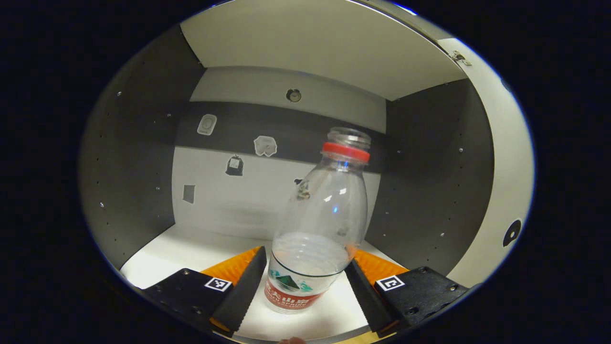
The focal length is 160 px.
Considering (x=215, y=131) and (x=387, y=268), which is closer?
(x=387, y=268)

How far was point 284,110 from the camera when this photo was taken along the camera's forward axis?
288 millimetres

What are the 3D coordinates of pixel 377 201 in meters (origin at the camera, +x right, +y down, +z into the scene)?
(0.185, 0.077, 0.346)

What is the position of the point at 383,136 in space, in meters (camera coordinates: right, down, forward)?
(0.203, -0.110, 0.341)

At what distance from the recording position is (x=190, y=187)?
0.263 meters

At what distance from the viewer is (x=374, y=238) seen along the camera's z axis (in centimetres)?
32.5

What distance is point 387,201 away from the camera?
1.020 feet

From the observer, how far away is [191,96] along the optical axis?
9.37 inches

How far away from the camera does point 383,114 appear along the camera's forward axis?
0.339 m

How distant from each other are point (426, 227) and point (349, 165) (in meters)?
0.235

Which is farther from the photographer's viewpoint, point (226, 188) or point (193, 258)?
point (226, 188)

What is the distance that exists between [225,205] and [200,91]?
0.302m

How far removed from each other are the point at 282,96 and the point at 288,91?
0.069 feet

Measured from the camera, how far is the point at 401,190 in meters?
0.274

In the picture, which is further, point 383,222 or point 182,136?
point 383,222

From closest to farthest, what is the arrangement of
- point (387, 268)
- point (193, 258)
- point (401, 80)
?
point (387, 268), point (193, 258), point (401, 80)

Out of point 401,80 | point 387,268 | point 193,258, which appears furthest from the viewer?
point 401,80

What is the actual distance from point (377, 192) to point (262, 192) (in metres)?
0.275

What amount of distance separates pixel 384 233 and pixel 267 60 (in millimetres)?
517

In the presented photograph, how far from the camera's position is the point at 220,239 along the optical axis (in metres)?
0.267

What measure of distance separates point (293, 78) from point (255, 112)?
128 millimetres

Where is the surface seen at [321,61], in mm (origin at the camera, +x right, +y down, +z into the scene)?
(37, -265, 230)

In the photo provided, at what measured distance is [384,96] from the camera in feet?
1.035
